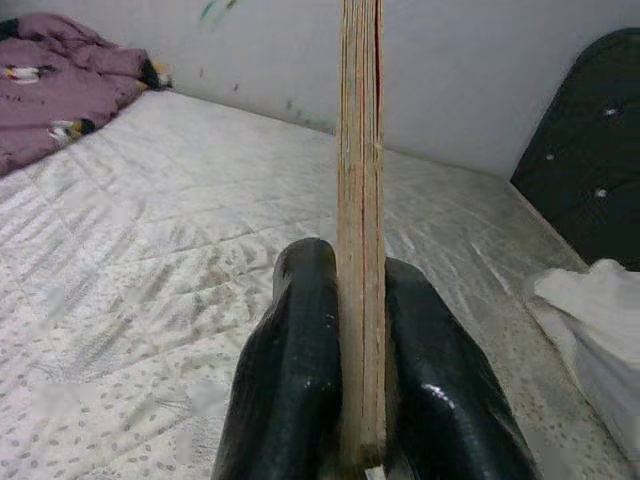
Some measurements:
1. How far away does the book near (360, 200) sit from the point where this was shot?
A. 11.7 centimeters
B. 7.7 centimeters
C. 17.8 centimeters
B
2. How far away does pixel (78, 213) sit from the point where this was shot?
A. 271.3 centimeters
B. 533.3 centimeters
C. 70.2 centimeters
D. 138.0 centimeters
C
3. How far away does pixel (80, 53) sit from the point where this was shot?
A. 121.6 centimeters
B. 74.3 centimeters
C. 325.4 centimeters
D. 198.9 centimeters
A
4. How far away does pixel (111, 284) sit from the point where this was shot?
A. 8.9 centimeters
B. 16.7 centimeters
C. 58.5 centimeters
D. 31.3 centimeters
C
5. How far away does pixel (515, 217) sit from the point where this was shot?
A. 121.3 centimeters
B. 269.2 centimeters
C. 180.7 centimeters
A
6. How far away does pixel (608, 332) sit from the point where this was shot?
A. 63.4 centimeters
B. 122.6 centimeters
A
